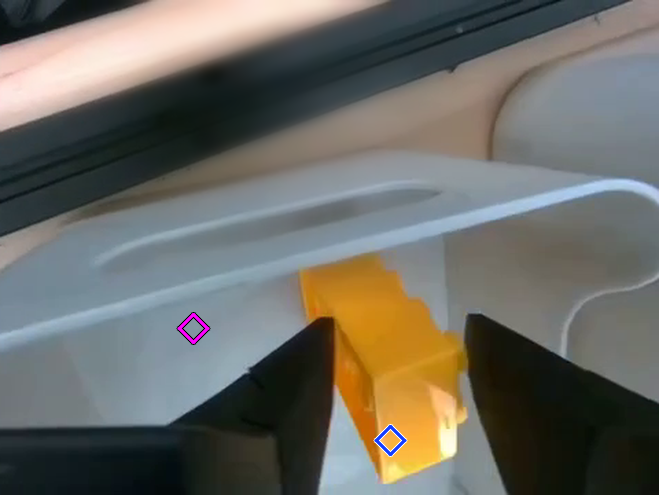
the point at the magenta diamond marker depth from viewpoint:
14 cm
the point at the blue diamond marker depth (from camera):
9 cm
